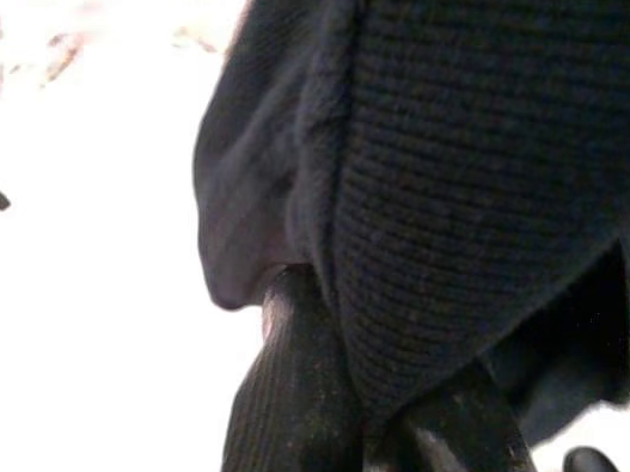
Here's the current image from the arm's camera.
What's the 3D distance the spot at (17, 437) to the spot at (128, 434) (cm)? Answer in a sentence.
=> They're about 16.5 centimeters apart.
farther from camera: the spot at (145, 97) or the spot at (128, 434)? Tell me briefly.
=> The spot at (145, 97).
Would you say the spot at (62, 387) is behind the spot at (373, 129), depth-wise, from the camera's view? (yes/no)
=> yes
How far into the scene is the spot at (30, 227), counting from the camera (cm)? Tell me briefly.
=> Looks like 79.8 centimeters.
